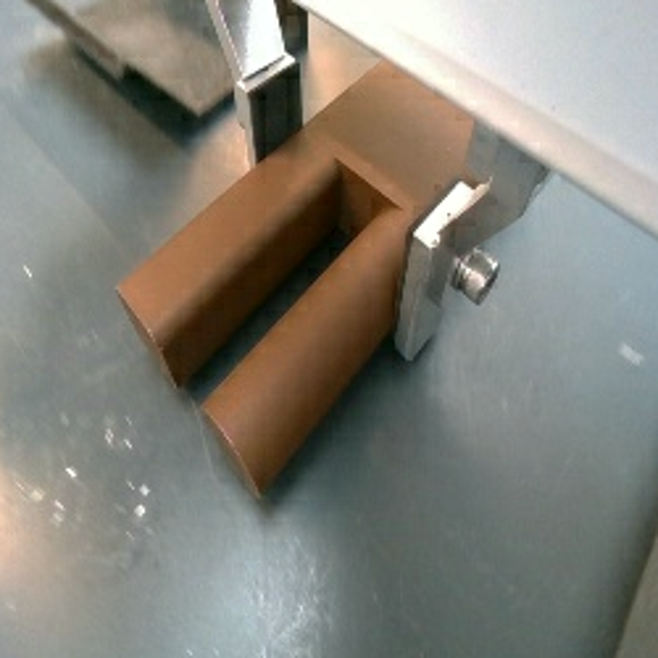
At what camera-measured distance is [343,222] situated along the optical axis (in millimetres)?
158

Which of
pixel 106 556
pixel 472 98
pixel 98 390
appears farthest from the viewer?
pixel 98 390

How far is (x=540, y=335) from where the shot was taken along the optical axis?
142 mm

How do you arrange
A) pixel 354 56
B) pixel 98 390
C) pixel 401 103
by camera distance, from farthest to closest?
pixel 354 56, pixel 401 103, pixel 98 390

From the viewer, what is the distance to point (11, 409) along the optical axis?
13.2 centimetres

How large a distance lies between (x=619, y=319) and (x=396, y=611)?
109 mm

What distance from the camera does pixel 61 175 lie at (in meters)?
0.18

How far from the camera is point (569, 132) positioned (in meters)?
0.07

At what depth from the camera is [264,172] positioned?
0.14 meters

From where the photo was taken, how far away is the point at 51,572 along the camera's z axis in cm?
11.0

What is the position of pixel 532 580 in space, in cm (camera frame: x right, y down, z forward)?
(5.4, 5.0, 10.8)

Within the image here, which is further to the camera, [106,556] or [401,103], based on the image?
[401,103]

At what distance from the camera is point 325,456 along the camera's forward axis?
124 mm

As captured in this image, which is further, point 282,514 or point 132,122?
point 132,122

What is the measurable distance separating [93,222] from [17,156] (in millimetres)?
60

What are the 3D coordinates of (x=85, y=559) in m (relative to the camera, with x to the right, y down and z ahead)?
(-0.068, 0.048, 0.111)

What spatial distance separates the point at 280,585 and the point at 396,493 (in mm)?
37

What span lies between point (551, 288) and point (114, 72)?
17.7 cm

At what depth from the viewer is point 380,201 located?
0.453ft

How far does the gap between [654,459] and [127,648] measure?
15.2 centimetres

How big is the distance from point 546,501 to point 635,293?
0.246 ft

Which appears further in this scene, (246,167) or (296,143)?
(246,167)

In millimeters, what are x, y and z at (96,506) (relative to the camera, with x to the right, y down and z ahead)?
(-68, 39, 118)
